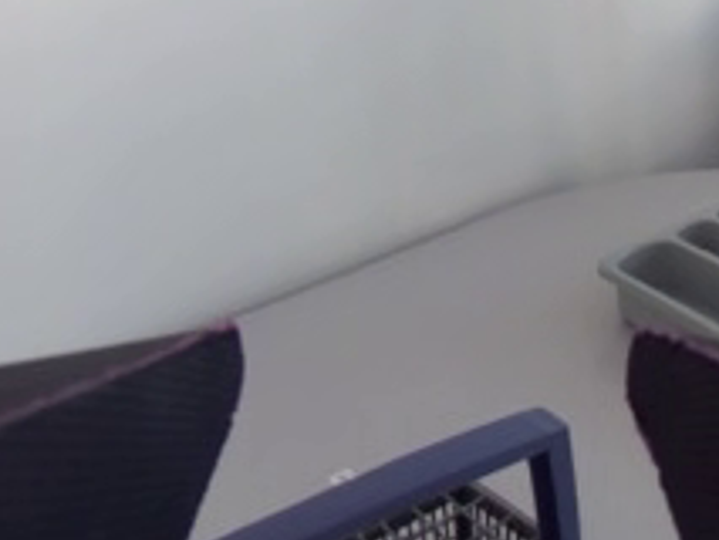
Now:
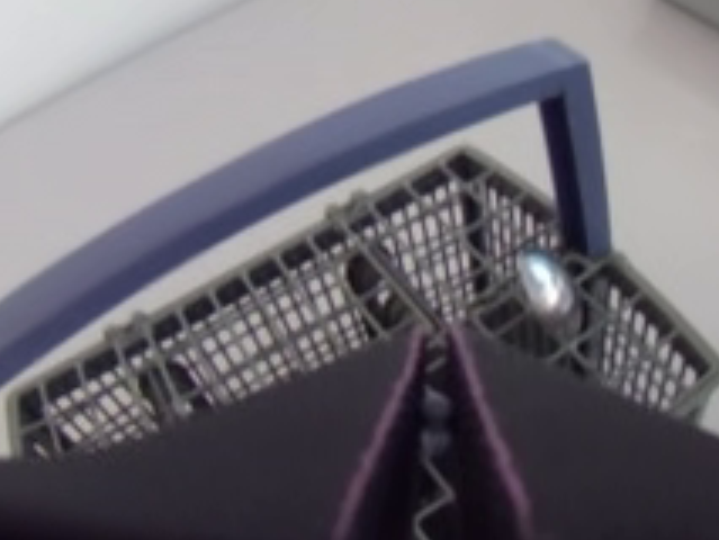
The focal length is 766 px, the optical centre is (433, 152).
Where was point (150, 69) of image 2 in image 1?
hidden
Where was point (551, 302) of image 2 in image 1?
out of view
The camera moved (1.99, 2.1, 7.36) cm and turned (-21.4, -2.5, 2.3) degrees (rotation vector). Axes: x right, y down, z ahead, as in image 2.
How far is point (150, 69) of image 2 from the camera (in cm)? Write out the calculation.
Match in image 1: hidden, so can't triangulate
Estimated depth: about 62.7 cm
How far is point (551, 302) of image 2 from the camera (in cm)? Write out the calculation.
Match in image 1: out of view, so can't triangulate
Estimated depth: about 23.7 cm
